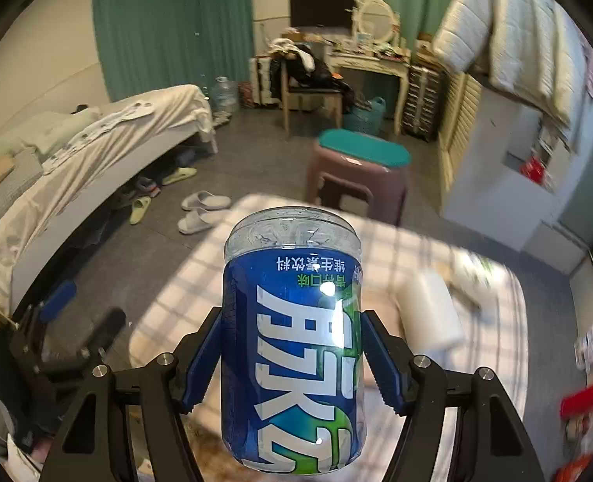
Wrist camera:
From where the picture was taken, the spot at (x=312, y=62) is about 1386 millimetres away.
The depth of the spot at (x=206, y=67) is 2746 millimetres.
The range from the camera to the bench at pixel (x=185, y=284) is 341 millimetres.
Along the camera's viewing axis, the spot at (x=281, y=431) is 64 millimetres out.
